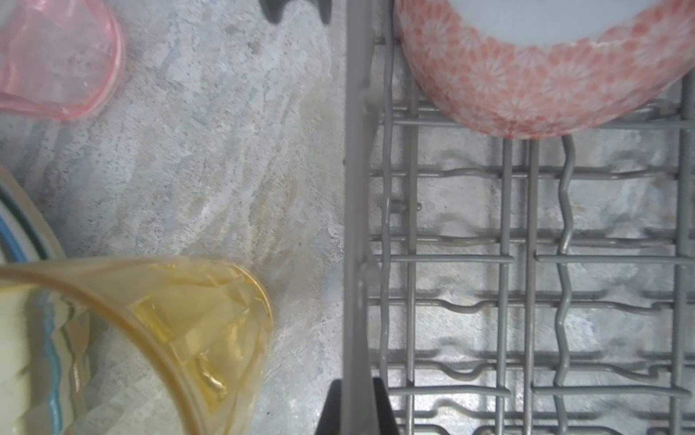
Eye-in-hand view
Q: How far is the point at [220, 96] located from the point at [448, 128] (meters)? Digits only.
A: 0.112
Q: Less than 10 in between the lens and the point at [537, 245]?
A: Yes
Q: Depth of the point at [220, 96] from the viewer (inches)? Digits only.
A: 5.9
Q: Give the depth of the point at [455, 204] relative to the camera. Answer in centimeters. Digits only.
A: 14.4
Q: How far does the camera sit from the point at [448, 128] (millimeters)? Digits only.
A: 143
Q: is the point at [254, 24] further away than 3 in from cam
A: Yes
